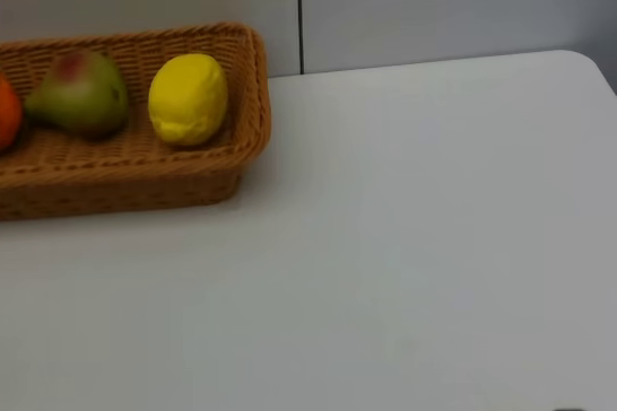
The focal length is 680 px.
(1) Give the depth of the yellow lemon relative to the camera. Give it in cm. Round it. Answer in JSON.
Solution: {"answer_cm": 54}
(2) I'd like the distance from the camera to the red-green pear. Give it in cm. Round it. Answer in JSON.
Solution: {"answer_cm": 56}
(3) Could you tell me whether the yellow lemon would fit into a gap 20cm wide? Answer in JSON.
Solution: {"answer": true}
